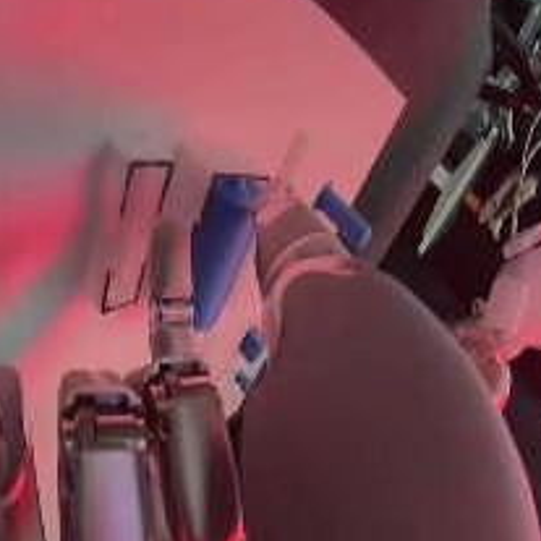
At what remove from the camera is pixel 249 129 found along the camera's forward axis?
0.532ft

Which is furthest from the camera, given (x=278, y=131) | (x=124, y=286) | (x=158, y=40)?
(x=278, y=131)

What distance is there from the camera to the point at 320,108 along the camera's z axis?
20.0 cm

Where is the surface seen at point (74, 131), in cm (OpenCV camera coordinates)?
(-5.8, -3.6, 9.5)

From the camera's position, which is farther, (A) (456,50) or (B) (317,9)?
(A) (456,50)

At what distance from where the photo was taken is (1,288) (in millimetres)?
97

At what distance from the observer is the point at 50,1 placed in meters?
0.07

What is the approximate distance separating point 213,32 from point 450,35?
1.008ft

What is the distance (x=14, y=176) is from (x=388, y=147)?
32.7cm

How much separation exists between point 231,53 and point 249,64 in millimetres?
12

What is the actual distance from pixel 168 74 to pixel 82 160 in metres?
0.04

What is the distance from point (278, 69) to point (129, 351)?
0.14m

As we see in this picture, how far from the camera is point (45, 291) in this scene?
0.376ft

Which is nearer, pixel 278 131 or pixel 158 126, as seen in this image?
pixel 158 126

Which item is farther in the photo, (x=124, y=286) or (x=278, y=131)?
(x=278, y=131)

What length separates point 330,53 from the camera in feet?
0.58

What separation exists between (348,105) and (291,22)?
0.300 feet

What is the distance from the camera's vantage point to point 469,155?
4.847ft

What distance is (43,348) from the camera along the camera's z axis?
0.414ft

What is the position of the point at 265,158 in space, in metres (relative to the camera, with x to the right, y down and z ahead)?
(-0.002, -0.048, 0.185)

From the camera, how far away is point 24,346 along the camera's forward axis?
0.12m

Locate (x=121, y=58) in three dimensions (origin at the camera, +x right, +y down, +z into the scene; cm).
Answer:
(-4.4, -5.3, 9.6)

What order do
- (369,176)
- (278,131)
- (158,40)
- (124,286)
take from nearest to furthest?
(158,40), (124,286), (278,131), (369,176)
